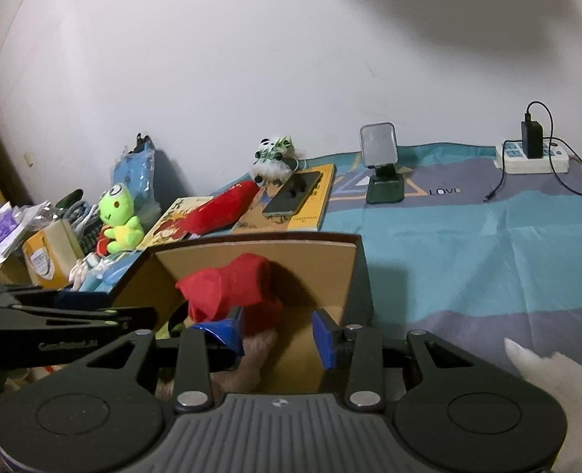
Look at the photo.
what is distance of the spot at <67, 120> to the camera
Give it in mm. 815
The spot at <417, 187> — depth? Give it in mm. 502
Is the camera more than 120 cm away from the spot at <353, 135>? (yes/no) No
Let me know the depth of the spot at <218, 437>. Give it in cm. 4.7
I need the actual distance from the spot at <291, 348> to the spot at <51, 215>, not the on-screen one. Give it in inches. 32.0
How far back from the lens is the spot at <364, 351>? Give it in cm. 8.4
